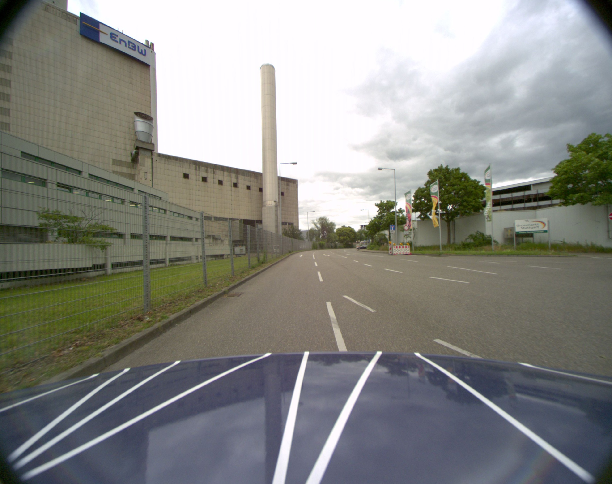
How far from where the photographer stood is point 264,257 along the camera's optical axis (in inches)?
624

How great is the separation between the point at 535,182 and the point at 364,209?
4906cm

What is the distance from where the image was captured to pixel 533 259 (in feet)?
47.1

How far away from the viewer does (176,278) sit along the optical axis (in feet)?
33.8

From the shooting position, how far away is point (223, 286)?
25.7 feet

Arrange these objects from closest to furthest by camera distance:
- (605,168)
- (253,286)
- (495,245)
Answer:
(253,286), (605,168), (495,245)

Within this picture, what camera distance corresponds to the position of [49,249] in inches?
524

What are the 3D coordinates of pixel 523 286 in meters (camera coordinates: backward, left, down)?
(-6.91, -6.95, 1.33)

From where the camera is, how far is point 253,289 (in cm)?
808

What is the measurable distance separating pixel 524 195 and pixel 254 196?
82611 mm

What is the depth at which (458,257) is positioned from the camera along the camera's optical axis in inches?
710

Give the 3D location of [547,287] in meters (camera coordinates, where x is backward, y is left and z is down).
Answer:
(-6.56, -7.34, 1.31)

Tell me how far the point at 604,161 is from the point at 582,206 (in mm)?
3822

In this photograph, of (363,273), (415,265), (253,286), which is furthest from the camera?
(415,265)

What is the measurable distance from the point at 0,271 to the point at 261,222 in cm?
6771

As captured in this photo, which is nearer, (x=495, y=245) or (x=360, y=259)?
(x=360, y=259)

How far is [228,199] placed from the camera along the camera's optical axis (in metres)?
70.5

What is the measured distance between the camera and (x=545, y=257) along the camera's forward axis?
1539 cm

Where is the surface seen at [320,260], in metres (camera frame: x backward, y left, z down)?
(-19.46, -1.19, 1.48)

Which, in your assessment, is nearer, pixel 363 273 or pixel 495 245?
pixel 363 273

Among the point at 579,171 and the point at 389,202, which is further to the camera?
the point at 389,202

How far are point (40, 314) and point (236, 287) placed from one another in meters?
4.67

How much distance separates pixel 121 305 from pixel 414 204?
111 feet
